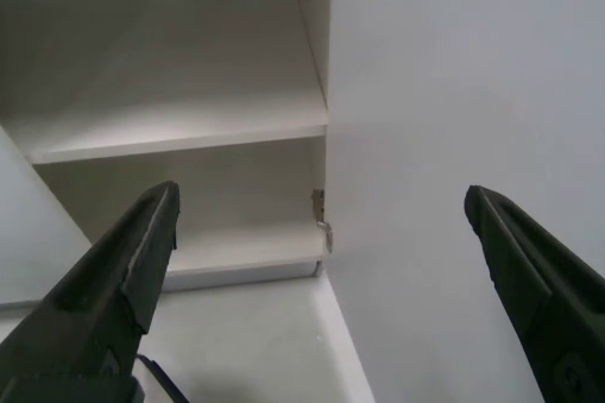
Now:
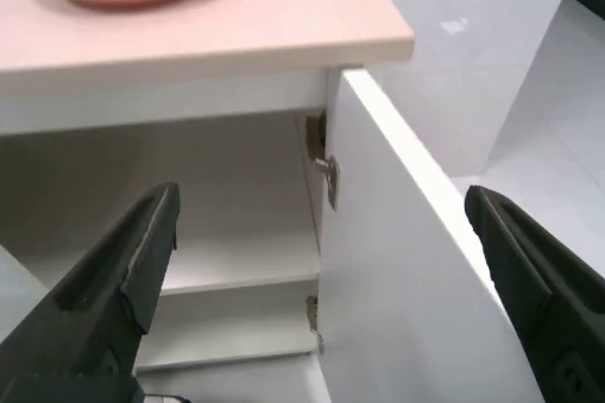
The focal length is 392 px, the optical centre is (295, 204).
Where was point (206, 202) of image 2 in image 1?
[195, 70]
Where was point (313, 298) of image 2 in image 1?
[319, 192]
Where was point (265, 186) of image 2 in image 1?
[264, 56]
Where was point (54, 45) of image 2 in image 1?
out of view
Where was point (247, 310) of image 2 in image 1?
[244, 222]
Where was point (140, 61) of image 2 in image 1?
out of view
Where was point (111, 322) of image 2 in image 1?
on the gripper
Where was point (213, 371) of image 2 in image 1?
[205, 295]
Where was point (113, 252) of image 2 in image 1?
on the gripper
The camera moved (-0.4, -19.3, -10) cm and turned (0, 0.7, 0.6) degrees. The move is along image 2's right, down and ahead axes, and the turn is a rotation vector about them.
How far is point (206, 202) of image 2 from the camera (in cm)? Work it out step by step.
In image 1: (195, 70)
Lens distortion: small
With the camera's turn undone = (195, 70) rotated by (0, -0.7, -0.6) degrees = (188, 71)
Disparity in y = 71 - 202 = -131 px
Pixels from centre = 71 - 204 = -133 px
Depth = (focal length × move down - pixels from centre × move ahead) / disparity = (392 × (-19.3) - (-133) × (-10)) / (-131) = (-7565.6 - 1330) / (-131) = -8895.6 / (-131) = 67.9 cm
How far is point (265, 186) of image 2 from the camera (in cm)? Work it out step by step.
In image 1: (264, 56)
Lens distortion: small
With the camera's turn undone = (264, 56) rotated by (0, -0.7, -0.6) degrees = (258, 56)
Disparity in y = 56 - 186 = -130 px
Pixels from centre = 56 - 204 = -148 px
Depth = (focal length × move down - pixels from centre × move ahead) / disparity = (392 × (-19.3) - (-148) × (-10)) / (-130) = (-7565.6 - 1480) / (-130) = -9045.6 / (-130) = 69.6 cm
